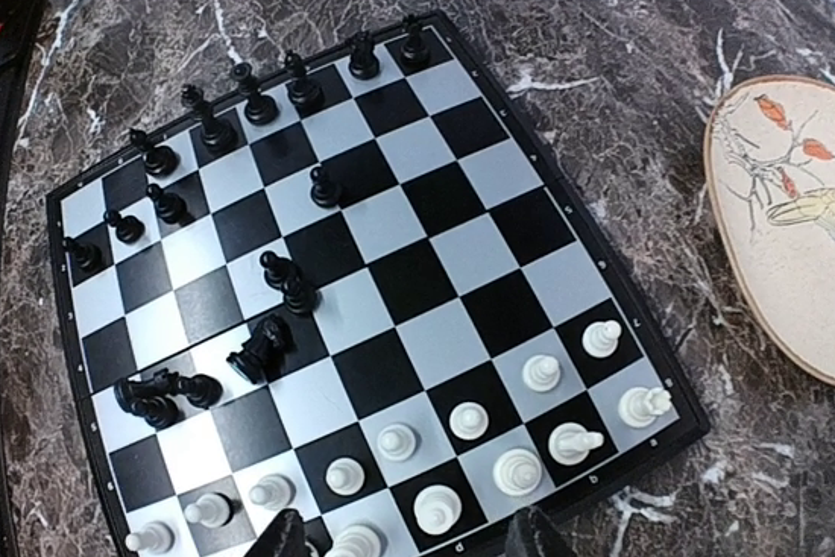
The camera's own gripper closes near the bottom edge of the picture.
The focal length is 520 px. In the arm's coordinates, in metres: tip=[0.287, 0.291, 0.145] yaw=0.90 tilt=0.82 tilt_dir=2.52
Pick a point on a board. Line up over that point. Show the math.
Board: at (459, 261)
Spot straight below the gripper: (425, 499)
Error right in the picture: about 0.016 m
Error up in the picture: about 0.105 m
Picture right, in the arm's axes = (cos(yaw), sin(yaw)) = (cos(0.90), sin(0.90)) = (0.622, 0.783)
Picture up, in the arm's axes = (-sin(yaw), cos(yaw)) = (-0.783, 0.622)
Move = error right * picture right + error up * picture up = 0.016 * (0.622, 0.783) + 0.105 * (-0.783, 0.622) = (-0.072, 0.078) m
Goal = tip + move = (0.287, 0.291) + (-0.072, 0.078) = (0.215, 0.369) m
Length of the move = sqrt((-0.072)^2 + 0.078^2) = 0.106 m
Lined up already (within 0.02 m)? 0.106 >= 0.02, so no
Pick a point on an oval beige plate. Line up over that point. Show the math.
Oval beige plate: at (806, 169)
Spot straight below the gripper: (425, 499)
Error right in the picture: about 0.236 m
Error up in the picture: about 0.160 m
Picture right, in the arm's axes = (cos(yaw), sin(yaw)) = (cos(0.90), sin(0.90)) = (0.622, 0.783)
Picture up, in the arm's axes = (-sin(yaw), cos(yaw)) = (-0.783, 0.622)
Move = error right * picture right + error up * picture up = 0.236 * (0.622, 0.783) + 0.160 * (-0.783, 0.622) = (0.022, 0.284) m
Goal = tip + move = (0.287, 0.291) + (0.022, 0.284) = (0.309, 0.575) m
Length of the move = sqrt(0.022^2 + 0.284^2) = 0.285 m
Lined up already (within 0.02 m)? 0.285 >= 0.02, so no
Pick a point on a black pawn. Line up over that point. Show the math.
Black pawn: at (260, 105)
Spot straight below the gripper: (425, 499)
Error right in the picture: about -0.086 m
Error up in the picture: about 0.197 m
Picture right, in the arm's axes = (cos(yaw), sin(yaw)) = (cos(0.90), sin(0.90)) = (0.622, 0.783)
Picture up, in the arm's axes = (-sin(yaw), cos(yaw)) = (-0.783, 0.622)
Move = error right * picture right + error up * picture up = -0.086 * (0.622, 0.783) + 0.197 * (-0.783, 0.622) = (-0.208, 0.055) m
Goal = tip + move = (0.287, 0.291) + (-0.208, 0.055) = (0.079, 0.346) m
Length of the move = sqrt((-0.208)^2 + 0.055^2) = 0.215 m
Lined up already (within 0.02 m)? 0.215 >= 0.02, so no
